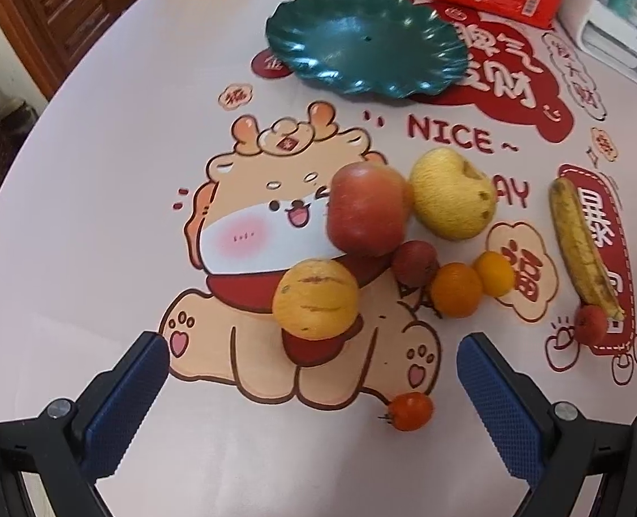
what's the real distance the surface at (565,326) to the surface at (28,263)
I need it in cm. about 50.0 centimeters
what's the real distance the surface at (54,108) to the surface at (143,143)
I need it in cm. about 19.0 centimeters
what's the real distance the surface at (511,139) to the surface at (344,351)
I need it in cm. about 27.7 centimeters
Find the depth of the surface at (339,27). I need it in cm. about 36.0 centimeters
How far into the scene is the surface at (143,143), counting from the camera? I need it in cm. about 29.9 centimeters
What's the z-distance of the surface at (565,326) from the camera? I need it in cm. about 24.5 centimeters
